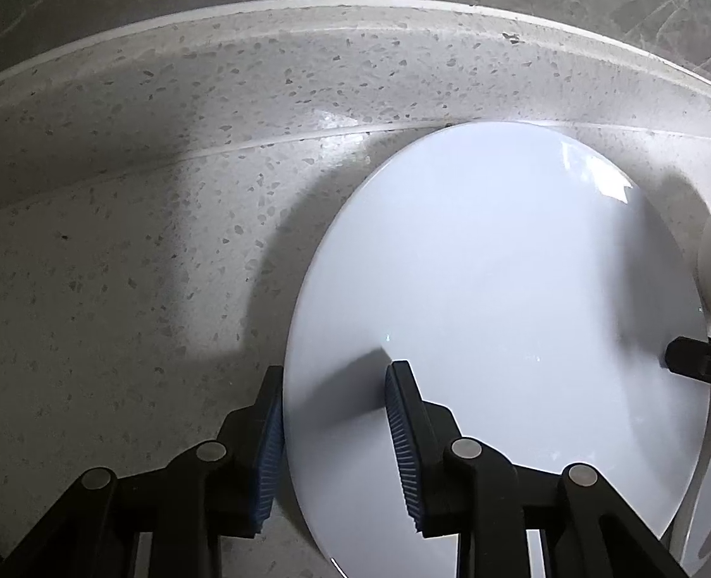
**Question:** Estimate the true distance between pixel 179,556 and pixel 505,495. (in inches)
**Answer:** I'd say 2 in.

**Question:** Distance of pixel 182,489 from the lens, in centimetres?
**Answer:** Pixel 182,489 sits about 6 cm away.

